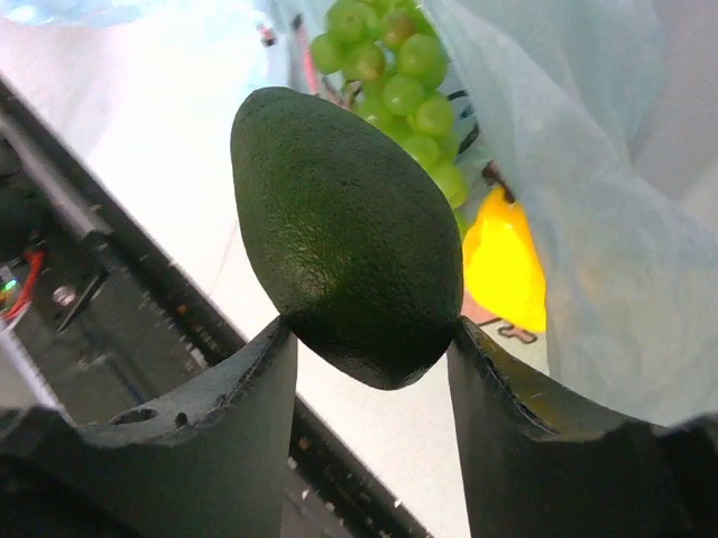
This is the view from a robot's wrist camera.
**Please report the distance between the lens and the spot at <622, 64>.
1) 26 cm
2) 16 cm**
1)

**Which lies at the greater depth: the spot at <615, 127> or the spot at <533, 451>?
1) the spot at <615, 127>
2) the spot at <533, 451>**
1)

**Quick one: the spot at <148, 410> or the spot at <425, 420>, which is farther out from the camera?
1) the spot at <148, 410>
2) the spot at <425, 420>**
2)

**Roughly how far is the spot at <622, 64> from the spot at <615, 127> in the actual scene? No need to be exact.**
4 cm

